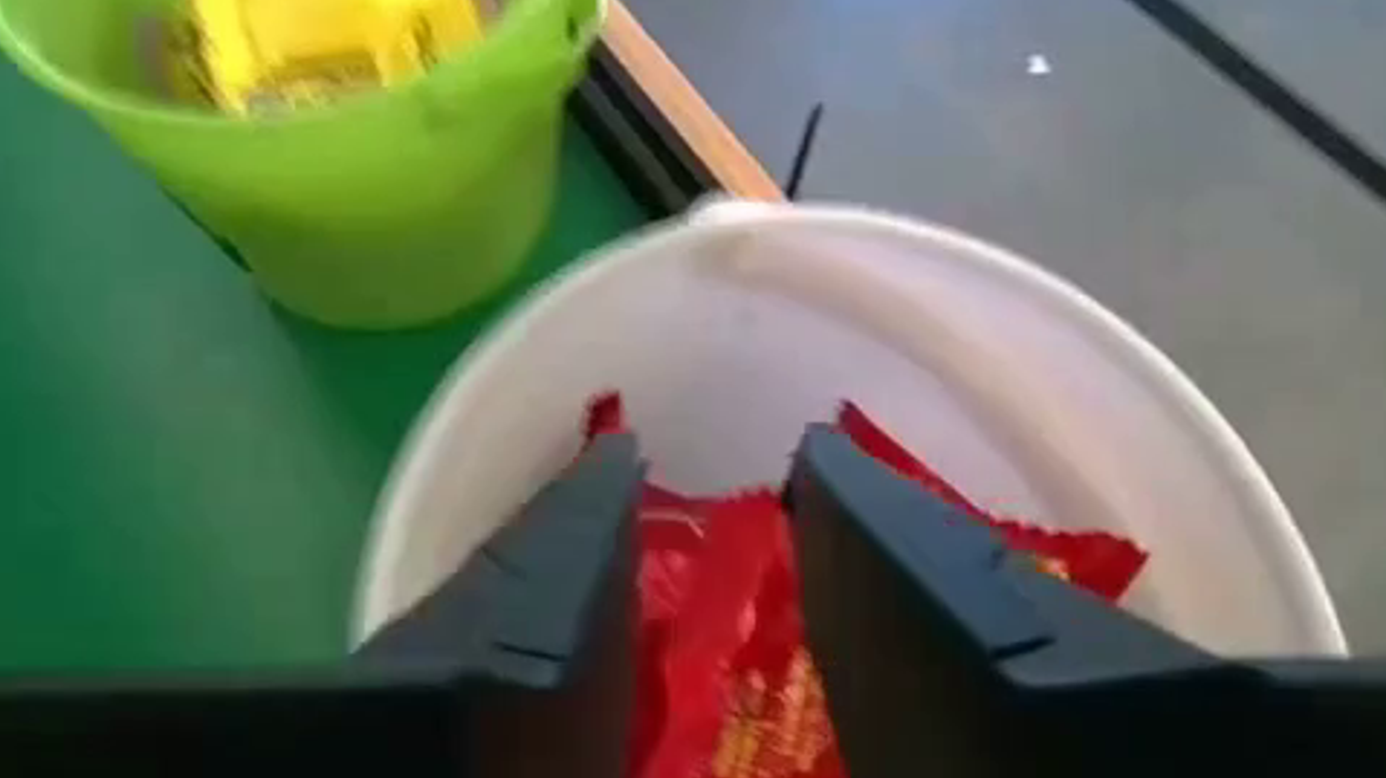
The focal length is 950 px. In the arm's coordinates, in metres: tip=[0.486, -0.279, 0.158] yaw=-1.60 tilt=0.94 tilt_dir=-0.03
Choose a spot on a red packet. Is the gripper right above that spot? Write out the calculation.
Red packet: pixel (713, 652)
Spot straight below the gripper: (704, 594)
Offset right in the image ≈ 0.001 m
Offset up in the image ≈ -0.009 m
Image right, in the arm's axes = (cos(yaw), sin(yaw)) = (cos(-1.60), sin(-1.60)) = (-0.029, -1.000)
Image up, in the arm's axes = (-sin(yaw), cos(yaw)) = (1.000, -0.029)
Move = offset right · image right + offset up · image up = 0.001 · (-0.029, -1.000) + (-0.009) · (1.000, -0.029) = (-0.009, -0.001) m
Goal = tip + move = (0.486, -0.279) + (-0.009, -0.001) = (0.477, -0.280) m
Distance to move = √((-0.009)² + (-0.001)²) = 0.009 m
Lined up (within 0.02 m)? 0.009 < 0.02, so yes
